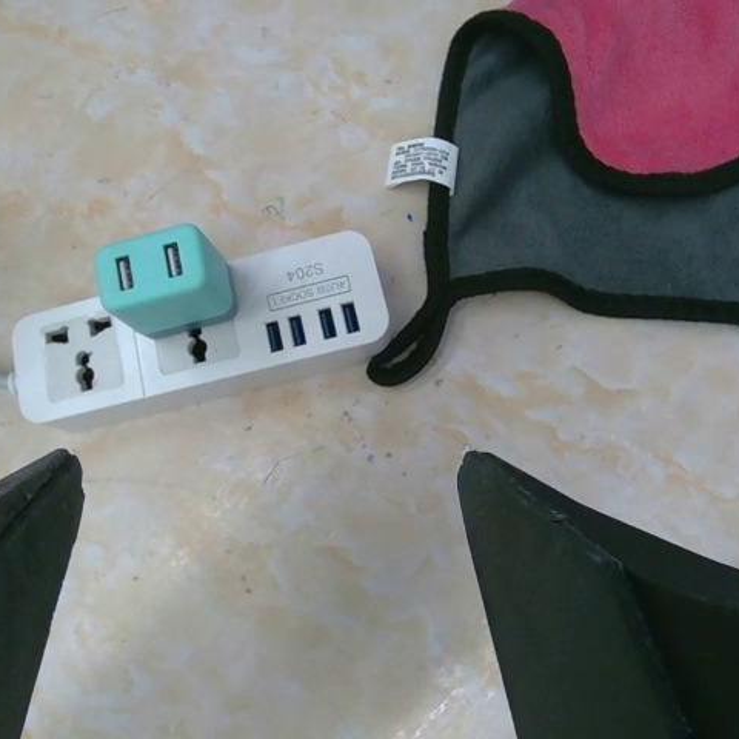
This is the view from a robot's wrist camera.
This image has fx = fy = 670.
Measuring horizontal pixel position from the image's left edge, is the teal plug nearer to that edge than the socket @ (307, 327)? yes
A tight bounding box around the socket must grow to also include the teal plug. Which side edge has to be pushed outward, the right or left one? left
